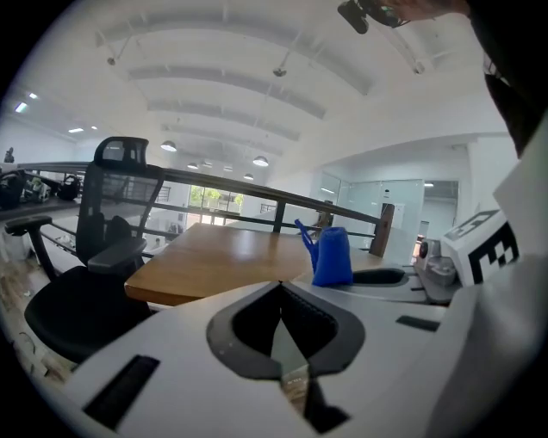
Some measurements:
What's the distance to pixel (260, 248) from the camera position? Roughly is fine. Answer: 49 cm
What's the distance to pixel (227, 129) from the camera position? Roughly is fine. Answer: 394 cm
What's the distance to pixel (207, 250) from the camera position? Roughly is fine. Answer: 36 cm
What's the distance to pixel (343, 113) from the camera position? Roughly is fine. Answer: 229 cm
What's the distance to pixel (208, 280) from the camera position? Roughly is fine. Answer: 22 cm
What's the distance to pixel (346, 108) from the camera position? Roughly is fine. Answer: 218 cm
